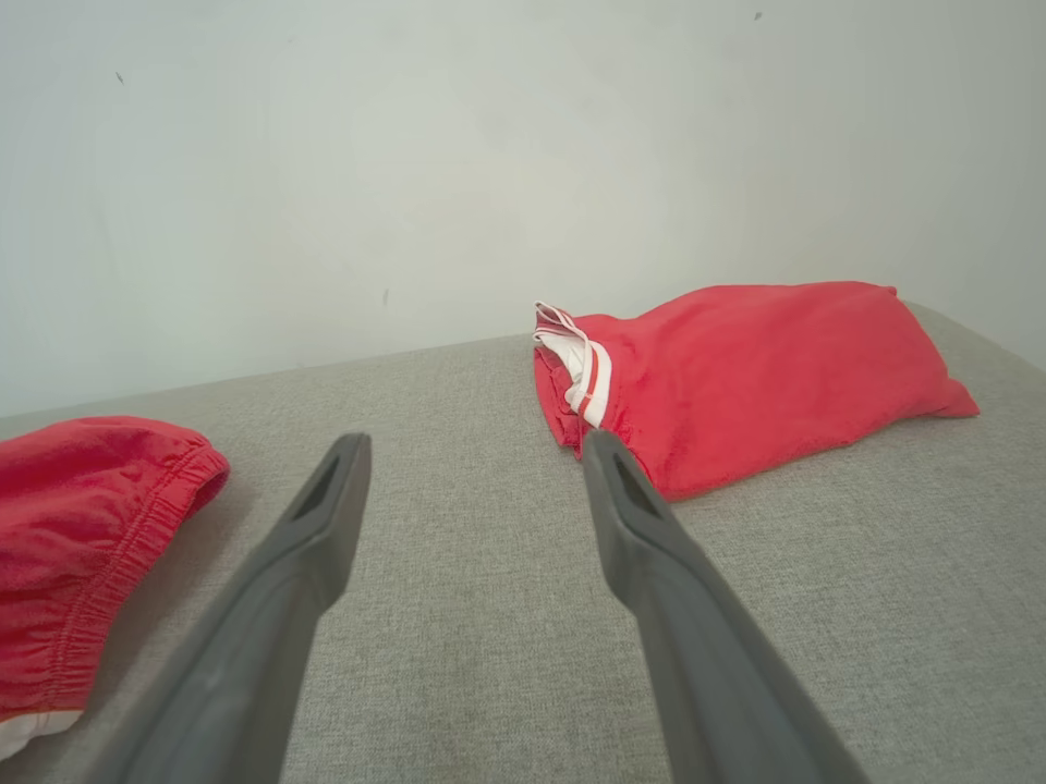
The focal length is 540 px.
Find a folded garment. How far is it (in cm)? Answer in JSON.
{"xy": [747, 360], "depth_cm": 27.8}
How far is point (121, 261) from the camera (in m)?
0.530
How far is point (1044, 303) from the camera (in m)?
0.560
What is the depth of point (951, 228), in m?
0.522
